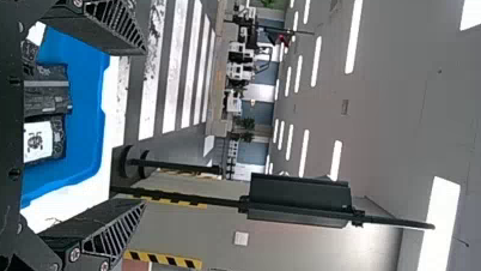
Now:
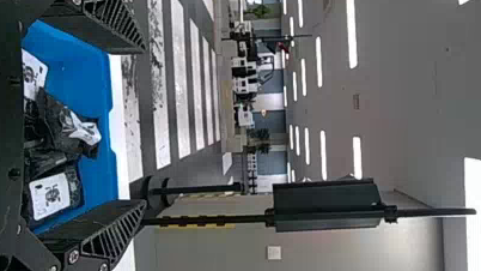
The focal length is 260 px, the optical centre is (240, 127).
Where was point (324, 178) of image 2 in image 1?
[301, 175]
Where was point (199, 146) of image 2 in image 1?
[183, 125]
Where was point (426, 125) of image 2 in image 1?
[406, 140]
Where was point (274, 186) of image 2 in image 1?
[253, 175]
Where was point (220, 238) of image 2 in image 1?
[191, 216]
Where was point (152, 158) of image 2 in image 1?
[135, 128]
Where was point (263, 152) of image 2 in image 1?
[246, 141]
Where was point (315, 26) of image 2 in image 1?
[318, 26]
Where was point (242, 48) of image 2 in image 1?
[242, 34]
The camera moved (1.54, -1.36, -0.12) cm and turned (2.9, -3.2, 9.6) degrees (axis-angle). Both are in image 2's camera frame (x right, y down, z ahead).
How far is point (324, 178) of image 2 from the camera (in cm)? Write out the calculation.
In image 1: (301, 175)
Lens distortion: small
Corrected for the turn = (301, 175) rotated by (-2.9, 3.2, -9.6) degrees = (326, 177)
Disparity in x = 326 - 324 = 2 px, too small to triangulate
Depth ~ 648.1 cm
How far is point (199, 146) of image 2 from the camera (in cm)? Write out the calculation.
In image 1: (183, 125)
Lens distortion: small
Corrected for the turn = (183, 125) rotated by (-2.9, 3.2, -9.6) degrees = (199, 146)
Disparity in x = 199 - 199 = 0 px, too small to triangulate
Depth ~ 452.9 cm
